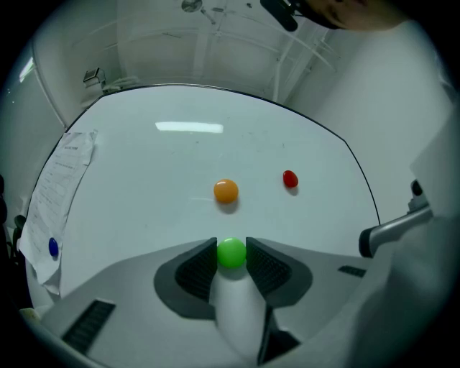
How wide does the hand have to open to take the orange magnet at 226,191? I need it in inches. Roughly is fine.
Something like 1 in.

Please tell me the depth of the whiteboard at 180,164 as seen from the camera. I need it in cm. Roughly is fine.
Around 13 cm.

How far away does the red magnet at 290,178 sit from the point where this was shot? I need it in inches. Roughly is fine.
The camera is 6 in from the red magnet at 290,178.

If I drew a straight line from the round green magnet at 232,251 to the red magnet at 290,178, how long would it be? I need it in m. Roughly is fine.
Close to 0.13 m.

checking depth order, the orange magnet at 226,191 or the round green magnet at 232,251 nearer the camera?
That would be the round green magnet.

